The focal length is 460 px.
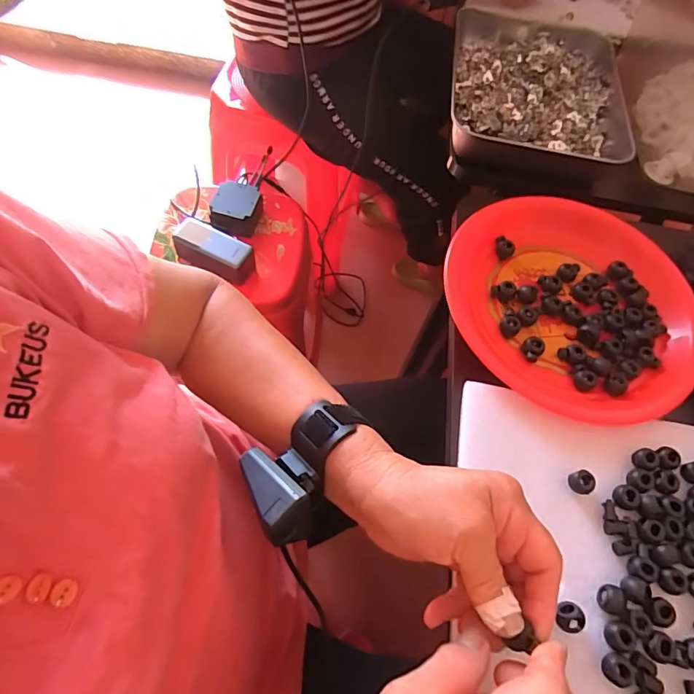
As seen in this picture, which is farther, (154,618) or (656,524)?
(656,524)

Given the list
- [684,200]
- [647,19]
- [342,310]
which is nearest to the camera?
[684,200]

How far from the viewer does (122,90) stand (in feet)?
5.24

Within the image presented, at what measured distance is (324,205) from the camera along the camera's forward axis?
1.00 m

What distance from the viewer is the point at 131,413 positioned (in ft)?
0.86

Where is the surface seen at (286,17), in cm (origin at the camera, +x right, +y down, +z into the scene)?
(-9.5, -51.6, 71.7)

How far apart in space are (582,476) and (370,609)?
1.894 ft

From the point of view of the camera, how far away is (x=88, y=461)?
0.23m

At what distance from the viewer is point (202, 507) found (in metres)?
0.29

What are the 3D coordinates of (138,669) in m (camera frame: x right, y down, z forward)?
(-0.103, 0.160, 0.227)

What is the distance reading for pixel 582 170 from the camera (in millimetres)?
479

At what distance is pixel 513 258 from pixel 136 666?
42.3 cm

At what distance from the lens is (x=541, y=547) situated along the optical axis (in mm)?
255

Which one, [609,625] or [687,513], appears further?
[687,513]

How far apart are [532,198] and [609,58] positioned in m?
0.28

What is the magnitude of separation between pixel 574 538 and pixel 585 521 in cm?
1.5

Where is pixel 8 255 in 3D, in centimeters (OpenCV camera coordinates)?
(-16.6, -4.5, 22.5)

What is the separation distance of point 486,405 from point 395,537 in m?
0.15

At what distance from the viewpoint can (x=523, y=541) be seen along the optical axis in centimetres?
25.6

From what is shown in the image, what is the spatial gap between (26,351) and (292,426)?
0.522 feet

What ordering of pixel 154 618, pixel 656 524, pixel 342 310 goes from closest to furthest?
pixel 154 618 < pixel 656 524 < pixel 342 310

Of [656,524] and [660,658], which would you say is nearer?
[660,658]

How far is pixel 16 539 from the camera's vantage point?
0.20m
